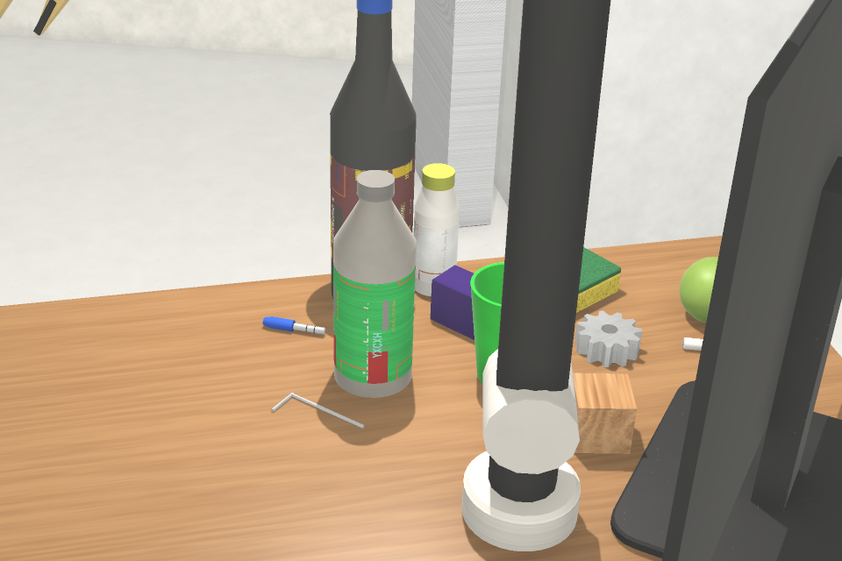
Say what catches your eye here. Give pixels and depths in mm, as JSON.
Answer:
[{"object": "block", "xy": [604, 413], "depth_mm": 1003}]

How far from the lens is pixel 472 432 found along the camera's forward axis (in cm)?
104.3

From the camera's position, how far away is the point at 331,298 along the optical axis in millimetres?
1204

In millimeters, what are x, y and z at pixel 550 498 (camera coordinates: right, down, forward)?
(94, 159, 927)

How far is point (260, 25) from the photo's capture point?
3.569 m

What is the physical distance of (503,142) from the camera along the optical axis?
9.449ft

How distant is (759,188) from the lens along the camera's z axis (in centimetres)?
56.7

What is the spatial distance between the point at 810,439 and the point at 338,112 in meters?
0.480

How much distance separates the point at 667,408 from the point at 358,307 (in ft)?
0.899

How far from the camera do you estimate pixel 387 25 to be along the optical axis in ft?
3.484

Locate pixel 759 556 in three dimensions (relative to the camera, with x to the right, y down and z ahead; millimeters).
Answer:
(245, 200, 919)

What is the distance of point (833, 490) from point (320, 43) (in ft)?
9.161

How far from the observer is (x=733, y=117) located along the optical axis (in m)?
2.618

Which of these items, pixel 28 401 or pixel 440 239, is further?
pixel 440 239

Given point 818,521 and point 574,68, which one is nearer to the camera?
point 574,68

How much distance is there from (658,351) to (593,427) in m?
0.167

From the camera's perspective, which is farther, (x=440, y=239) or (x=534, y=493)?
(x=440, y=239)

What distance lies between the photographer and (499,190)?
2953 millimetres
